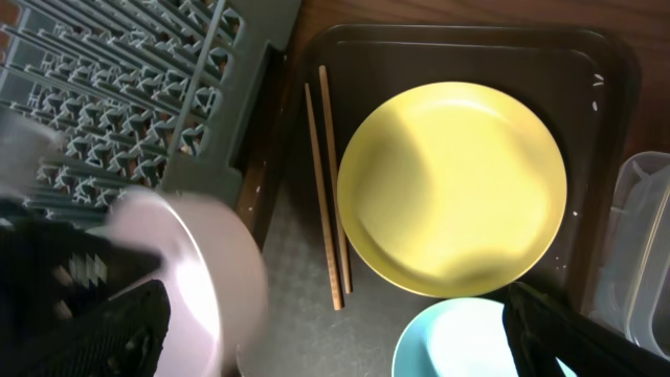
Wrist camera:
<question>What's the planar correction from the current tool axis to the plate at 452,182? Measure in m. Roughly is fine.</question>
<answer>right 0.11 metres, down 0.05 metres</answer>
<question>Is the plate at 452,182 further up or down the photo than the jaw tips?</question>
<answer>up</answer>
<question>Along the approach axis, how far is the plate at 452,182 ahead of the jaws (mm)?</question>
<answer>207 millimetres</answer>
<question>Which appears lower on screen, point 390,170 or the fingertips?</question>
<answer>the fingertips</answer>
